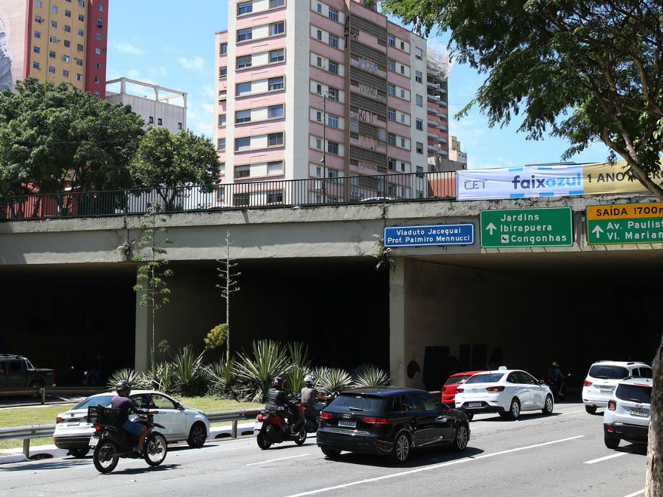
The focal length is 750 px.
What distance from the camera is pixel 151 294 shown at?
3093 cm

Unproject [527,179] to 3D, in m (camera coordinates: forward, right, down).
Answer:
(26.10, 6.83, -2.39)

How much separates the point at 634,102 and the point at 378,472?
758 cm

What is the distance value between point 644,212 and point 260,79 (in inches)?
2126

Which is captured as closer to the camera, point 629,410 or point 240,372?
point 629,410

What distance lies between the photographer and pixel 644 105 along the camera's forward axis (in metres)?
12.7

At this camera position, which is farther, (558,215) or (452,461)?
(558,215)

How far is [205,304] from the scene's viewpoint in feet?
110

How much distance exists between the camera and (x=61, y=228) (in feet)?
104

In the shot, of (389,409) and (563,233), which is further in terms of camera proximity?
(563,233)

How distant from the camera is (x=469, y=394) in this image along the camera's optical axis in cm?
2199

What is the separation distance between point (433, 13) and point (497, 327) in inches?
949

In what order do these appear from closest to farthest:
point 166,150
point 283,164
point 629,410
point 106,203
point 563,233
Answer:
point 629,410
point 563,233
point 106,203
point 166,150
point 283,164

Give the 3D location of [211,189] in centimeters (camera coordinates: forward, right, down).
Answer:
(3108, -494, -242)

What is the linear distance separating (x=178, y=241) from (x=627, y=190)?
17.0m

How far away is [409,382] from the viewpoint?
2786cm

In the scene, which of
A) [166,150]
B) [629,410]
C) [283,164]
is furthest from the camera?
[283,164]

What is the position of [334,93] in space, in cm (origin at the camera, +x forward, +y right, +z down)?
(7544, 32, -1556)

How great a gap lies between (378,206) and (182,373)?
9.53 m

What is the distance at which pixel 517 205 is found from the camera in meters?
25.9

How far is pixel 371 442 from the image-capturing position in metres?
13.3

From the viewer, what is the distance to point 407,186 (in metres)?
33.9

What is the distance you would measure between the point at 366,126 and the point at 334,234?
52.6 meters
